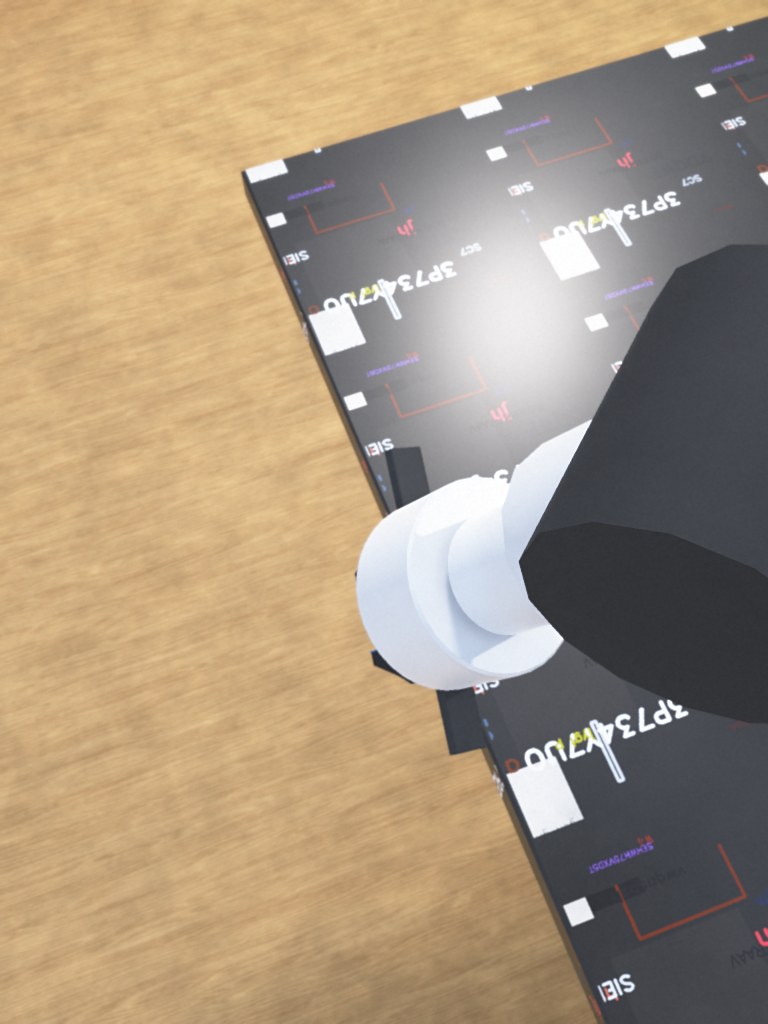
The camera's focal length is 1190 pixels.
Of pixel (385, 498) and pixel (149, 1001), the camera is farther from pixel (149, 1001).
For pixel (614, 358) versus pixel (677, 395), closer to the camera is pixel (677, 395).
Between pixel (588, 133) and pixel (662, 440), the greater distance from the camera belongs to pixel (588, 133).
